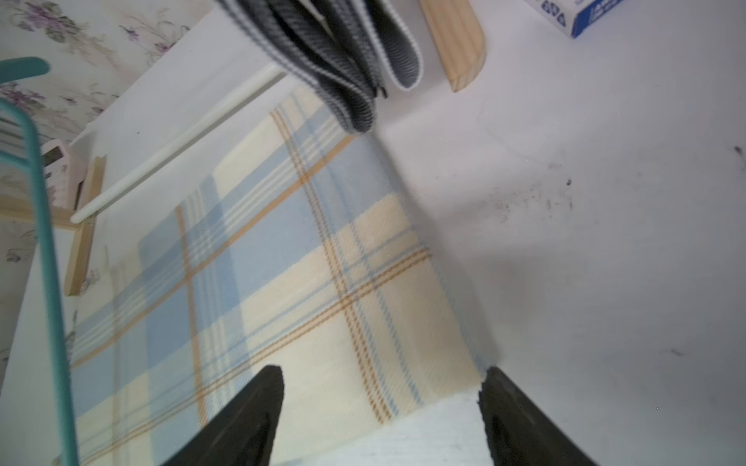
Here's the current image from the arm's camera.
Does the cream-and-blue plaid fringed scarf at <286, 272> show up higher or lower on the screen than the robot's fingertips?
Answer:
higher
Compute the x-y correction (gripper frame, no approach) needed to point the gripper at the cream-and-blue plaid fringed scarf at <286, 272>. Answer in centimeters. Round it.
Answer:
7 left / 3 down
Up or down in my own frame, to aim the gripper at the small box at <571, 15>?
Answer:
up
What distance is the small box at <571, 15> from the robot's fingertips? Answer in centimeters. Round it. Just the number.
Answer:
21
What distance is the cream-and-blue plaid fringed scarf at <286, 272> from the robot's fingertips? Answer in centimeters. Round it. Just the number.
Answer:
12
